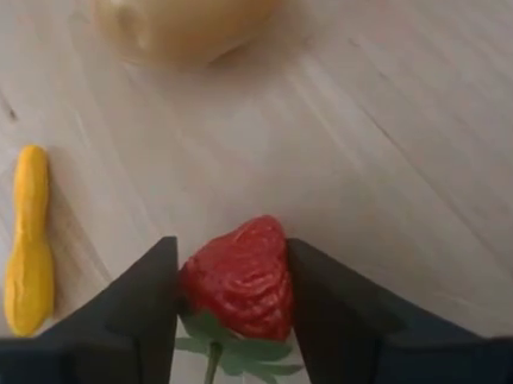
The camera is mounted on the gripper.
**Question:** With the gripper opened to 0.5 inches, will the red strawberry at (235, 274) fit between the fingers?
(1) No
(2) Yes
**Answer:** 1

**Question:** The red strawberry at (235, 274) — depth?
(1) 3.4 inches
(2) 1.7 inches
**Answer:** 1

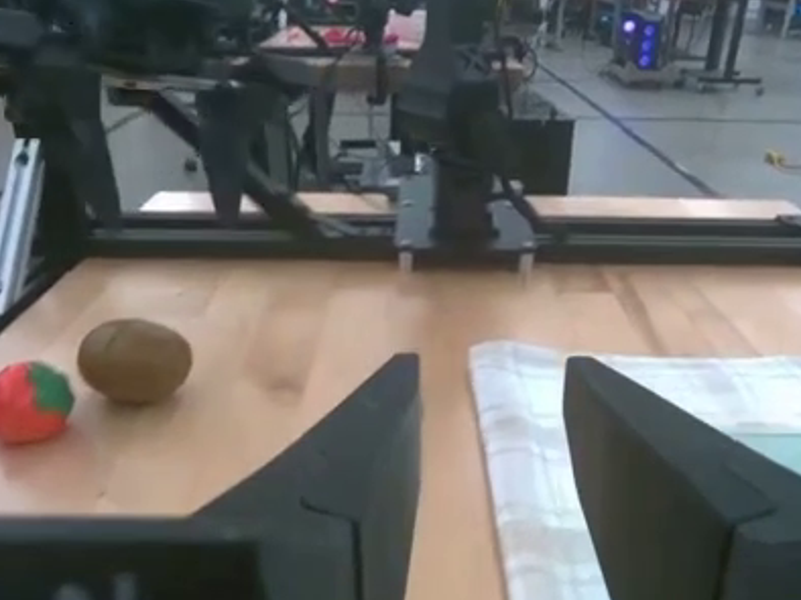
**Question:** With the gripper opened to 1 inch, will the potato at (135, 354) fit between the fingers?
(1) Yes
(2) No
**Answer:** 2

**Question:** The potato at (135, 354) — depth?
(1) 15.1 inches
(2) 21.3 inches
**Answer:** 1

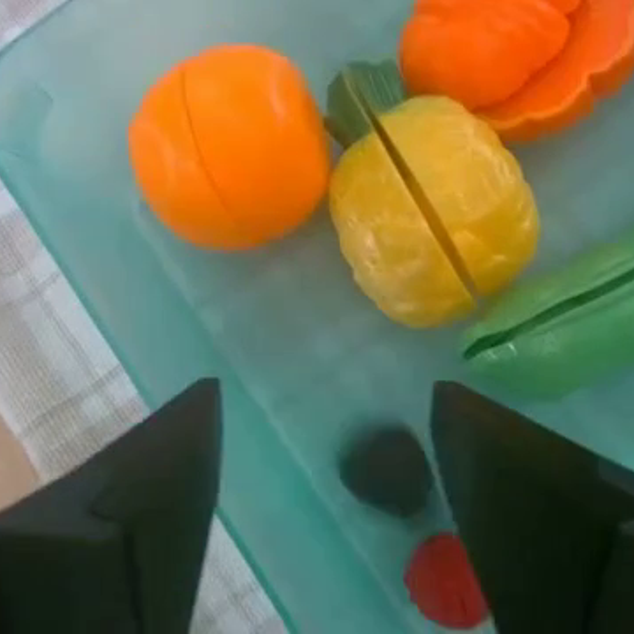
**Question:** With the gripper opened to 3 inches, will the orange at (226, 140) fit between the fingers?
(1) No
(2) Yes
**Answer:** 2

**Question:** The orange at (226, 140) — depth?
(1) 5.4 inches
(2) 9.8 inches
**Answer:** 1

